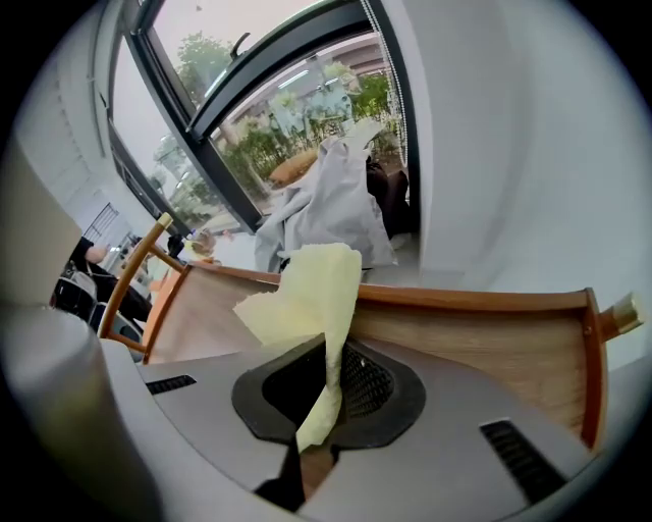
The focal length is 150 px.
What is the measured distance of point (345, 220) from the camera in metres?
0.27

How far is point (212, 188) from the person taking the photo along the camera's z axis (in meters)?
0.67

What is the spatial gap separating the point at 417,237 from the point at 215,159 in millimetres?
1002

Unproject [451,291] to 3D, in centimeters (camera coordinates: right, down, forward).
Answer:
(7.8, 2.0, 8.6)

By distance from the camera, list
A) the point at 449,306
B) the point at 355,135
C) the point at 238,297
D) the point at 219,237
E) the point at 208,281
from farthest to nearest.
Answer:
1. the point at 219,237
2. the point at 355,135
3. the point at 208,281
4. the point at 238,297
5. the point at 449,306

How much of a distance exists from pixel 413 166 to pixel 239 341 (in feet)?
1.62

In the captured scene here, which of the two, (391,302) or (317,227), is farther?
(317,227)

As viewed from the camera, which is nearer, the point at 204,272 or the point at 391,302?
the point at 391,302

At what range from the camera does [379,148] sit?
0.52 m

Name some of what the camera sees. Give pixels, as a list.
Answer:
- cloth [306, 302]

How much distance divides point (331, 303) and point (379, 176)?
14.86 inches

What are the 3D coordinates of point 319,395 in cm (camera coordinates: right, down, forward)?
(-1.0, 9.4, 8.7)

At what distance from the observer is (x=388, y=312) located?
0.346 ft

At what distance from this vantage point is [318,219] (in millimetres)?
296

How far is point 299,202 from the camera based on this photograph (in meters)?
0.42

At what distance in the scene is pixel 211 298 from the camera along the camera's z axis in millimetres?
205

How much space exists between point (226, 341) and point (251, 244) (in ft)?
2.75

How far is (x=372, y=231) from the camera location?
0.26 meters
